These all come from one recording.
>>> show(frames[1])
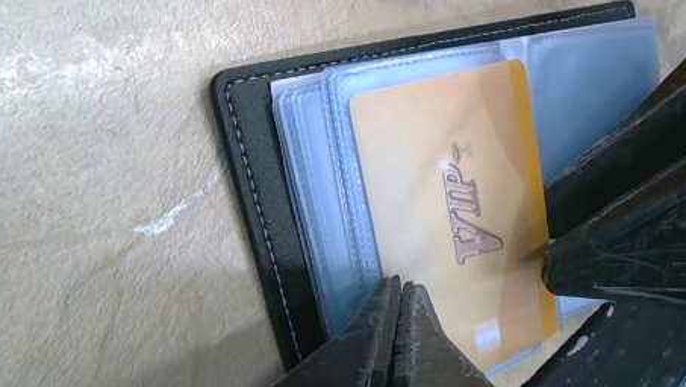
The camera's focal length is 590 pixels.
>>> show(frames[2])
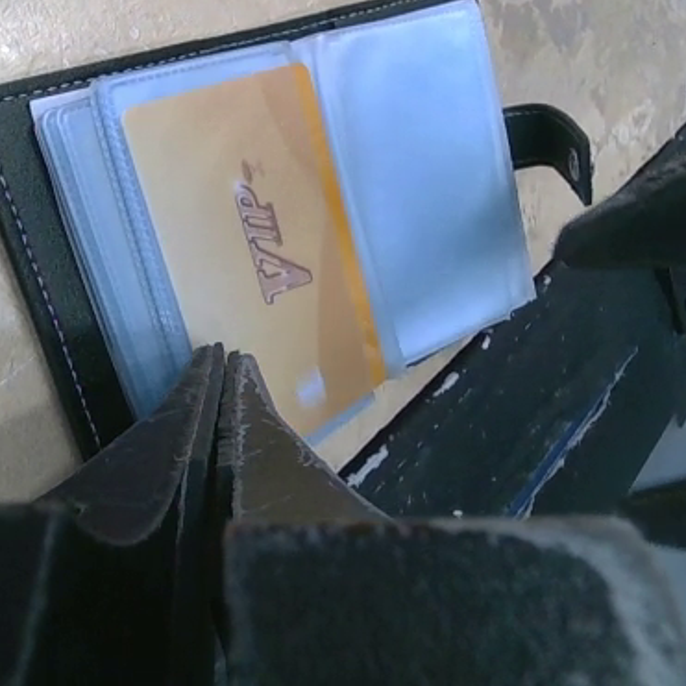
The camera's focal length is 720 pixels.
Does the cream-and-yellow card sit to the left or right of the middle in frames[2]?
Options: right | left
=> left
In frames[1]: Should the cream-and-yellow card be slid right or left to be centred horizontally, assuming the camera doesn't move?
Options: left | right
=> left
